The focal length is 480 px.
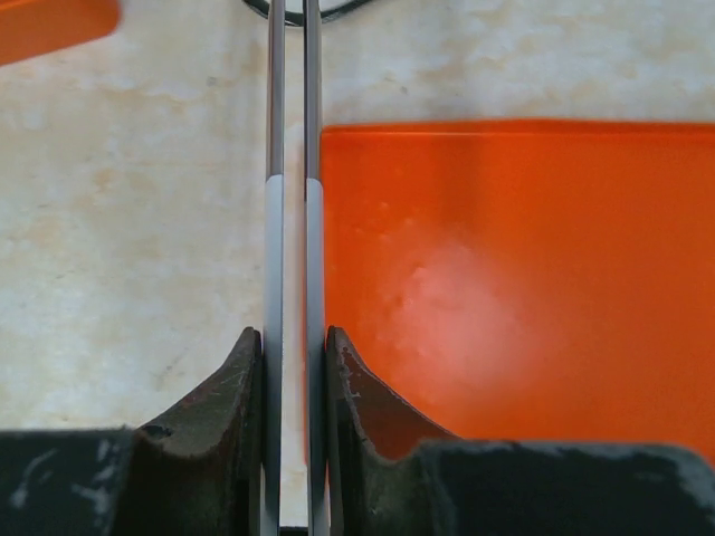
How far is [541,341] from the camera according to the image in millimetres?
292

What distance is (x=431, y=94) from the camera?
0.283 m

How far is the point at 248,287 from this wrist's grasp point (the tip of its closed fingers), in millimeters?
139

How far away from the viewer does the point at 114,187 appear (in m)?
0.271

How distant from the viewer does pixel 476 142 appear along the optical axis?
28.4cm

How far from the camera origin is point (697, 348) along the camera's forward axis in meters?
0.299

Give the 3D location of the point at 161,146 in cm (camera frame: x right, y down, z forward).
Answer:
(-11.5, -7.1, 27.2)

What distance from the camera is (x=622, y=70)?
29.0 cm

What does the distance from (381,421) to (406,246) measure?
0.684 feet

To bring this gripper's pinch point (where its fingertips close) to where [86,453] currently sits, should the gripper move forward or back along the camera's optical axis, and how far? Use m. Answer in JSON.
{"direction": "back", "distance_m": 0.117}

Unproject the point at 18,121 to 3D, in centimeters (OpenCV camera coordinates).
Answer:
(-20.0, -8.7, 26.5)

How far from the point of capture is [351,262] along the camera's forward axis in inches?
11.08

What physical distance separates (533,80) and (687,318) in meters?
0.165

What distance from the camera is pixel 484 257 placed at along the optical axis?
0.288m

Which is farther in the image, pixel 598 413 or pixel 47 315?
pixel 598 413

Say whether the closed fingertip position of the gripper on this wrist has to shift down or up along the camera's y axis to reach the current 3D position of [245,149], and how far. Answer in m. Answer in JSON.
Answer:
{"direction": "up", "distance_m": 0.091}

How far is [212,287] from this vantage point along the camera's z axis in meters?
0.277

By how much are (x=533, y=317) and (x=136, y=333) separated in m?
0.233

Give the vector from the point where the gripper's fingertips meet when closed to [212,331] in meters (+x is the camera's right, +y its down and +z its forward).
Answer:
(-0.068, 0.016, 0.131)

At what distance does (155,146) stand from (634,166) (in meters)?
0.277

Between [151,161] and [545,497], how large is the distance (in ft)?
0.934

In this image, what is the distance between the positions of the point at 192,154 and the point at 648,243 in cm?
27.0

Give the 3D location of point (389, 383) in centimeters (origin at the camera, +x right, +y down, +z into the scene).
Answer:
(1.8, 6.8, 28.5)

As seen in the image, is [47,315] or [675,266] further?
[675,266]
